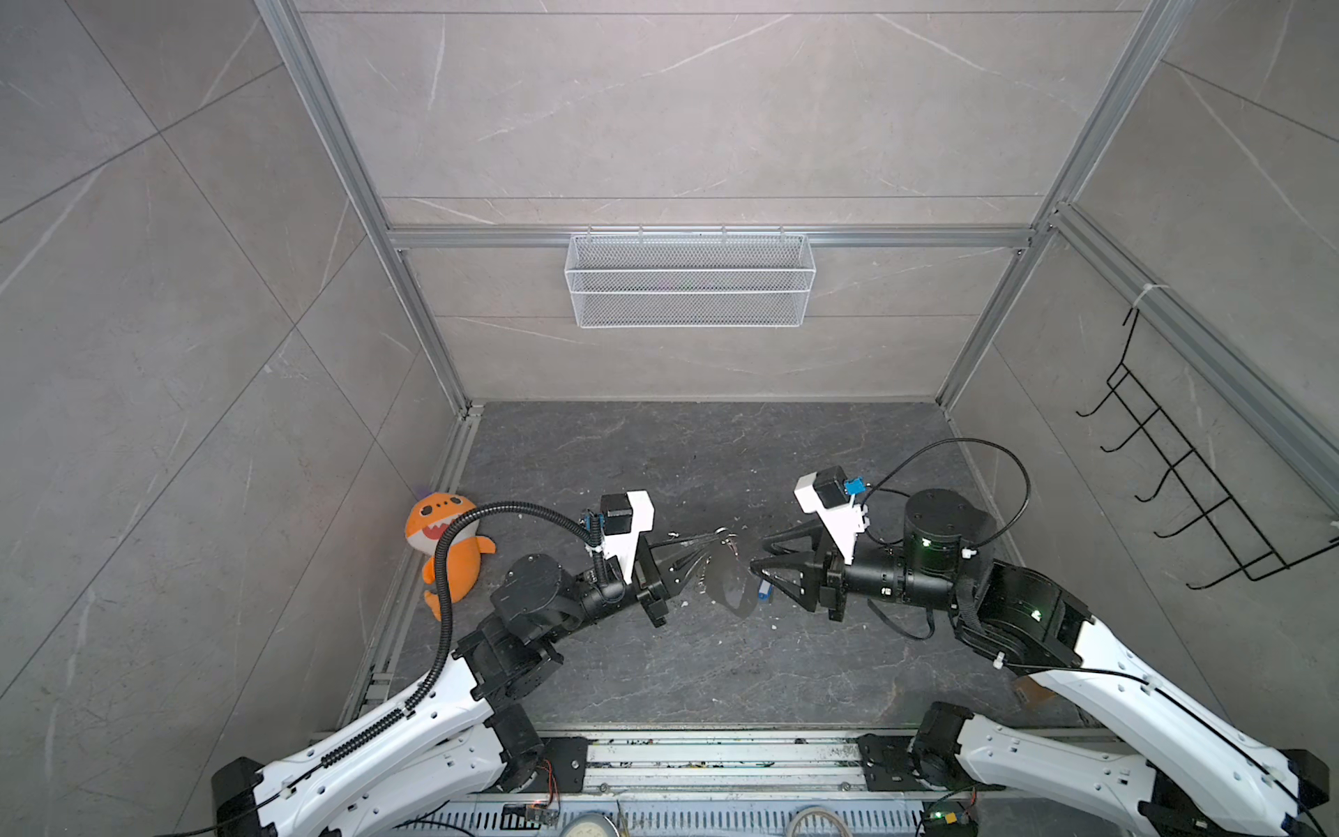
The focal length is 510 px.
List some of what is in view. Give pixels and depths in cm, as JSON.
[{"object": "black wire hook rack", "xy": [1154, 425], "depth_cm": 73.7}, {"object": "aluminium rail frame front", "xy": [801, 782], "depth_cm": 74.0}]
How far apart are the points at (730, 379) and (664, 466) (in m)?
0.278
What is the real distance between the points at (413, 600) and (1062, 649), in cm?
96.2
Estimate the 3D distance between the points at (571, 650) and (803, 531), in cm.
50.0
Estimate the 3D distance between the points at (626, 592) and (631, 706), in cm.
38.4
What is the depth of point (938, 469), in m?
1.108
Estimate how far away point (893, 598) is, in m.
0.509
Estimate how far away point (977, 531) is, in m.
0.424
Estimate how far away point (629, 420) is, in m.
1.196
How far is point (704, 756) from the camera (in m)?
0.766
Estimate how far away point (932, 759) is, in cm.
65.3
